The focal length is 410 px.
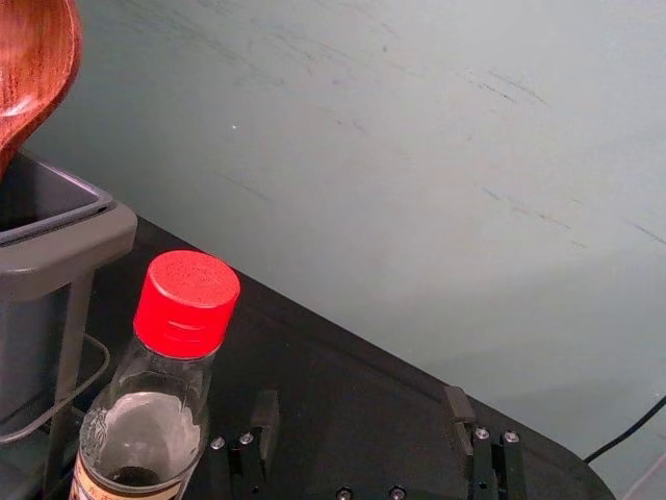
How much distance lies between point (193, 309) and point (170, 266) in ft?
0.059

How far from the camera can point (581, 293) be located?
64.2 centimetres

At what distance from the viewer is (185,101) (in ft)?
2.248

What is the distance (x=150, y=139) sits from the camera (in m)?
0.728

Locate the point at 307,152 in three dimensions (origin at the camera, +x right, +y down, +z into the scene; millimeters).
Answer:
(-41, -160, 668)

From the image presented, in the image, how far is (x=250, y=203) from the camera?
730 mm

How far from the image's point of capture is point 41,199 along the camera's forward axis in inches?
6.31

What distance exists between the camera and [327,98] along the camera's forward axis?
627 mm

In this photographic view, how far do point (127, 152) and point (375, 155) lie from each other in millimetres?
459

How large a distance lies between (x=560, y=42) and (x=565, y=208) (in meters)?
0.227

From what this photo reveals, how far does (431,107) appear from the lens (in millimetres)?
594

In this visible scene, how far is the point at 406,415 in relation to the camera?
0.360 metres

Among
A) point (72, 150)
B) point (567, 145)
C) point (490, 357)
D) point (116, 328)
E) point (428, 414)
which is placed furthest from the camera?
point (72, 150)

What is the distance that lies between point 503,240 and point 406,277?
16.8 cm

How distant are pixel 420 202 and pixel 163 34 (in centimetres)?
49.1

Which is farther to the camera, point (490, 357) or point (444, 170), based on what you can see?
point (490, 357)

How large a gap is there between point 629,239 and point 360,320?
444mm

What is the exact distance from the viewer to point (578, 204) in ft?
1.949

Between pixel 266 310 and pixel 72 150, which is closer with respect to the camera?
pixel 266 310

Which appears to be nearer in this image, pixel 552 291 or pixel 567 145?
pixel 567 145

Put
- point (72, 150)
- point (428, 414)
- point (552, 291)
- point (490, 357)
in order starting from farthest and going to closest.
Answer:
1. point (72, 150)
2. point (490, 357)
3. point (552, 291)
4. point (428, 414)

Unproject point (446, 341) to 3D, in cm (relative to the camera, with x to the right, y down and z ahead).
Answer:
(20.6, 16.3, 73.8)

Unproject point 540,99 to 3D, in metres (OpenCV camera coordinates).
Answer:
(0.284, -0.207, 0.555)
